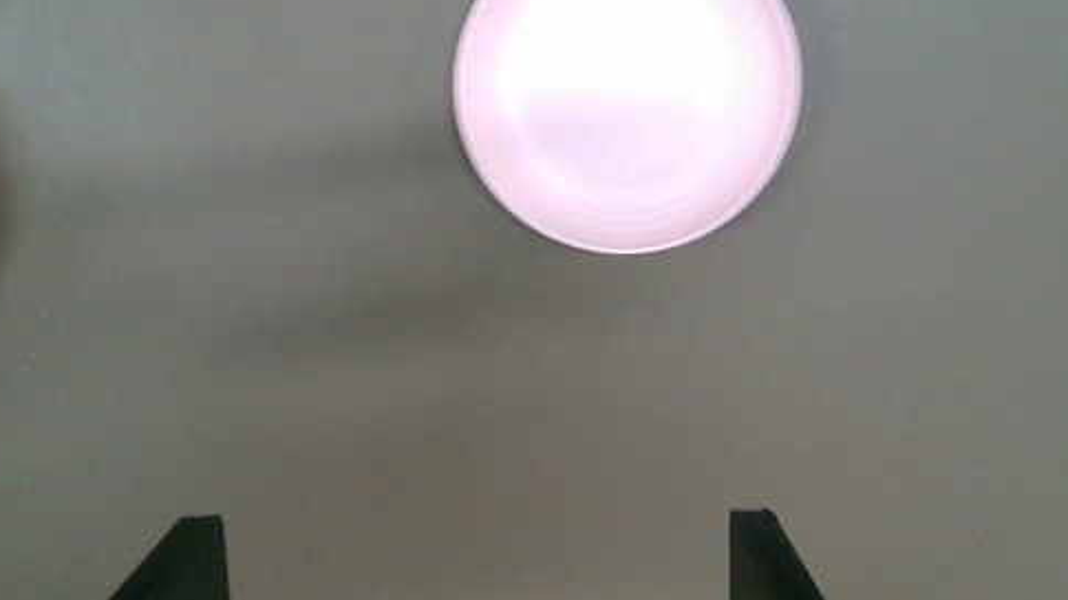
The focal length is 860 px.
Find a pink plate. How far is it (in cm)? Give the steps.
Position in the image: (625, 80)
Opposite edges: (455, 82), (799, 82)
Span in the image = 799 - 455 = 344 px
Real span ≈ 20.0 cm
Depth = focal length × real span / span in the image = 860 × 20.0 / 344 = 50.0 cm
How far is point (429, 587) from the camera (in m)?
0.61
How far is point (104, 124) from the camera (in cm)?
54.8
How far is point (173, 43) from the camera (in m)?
0.53
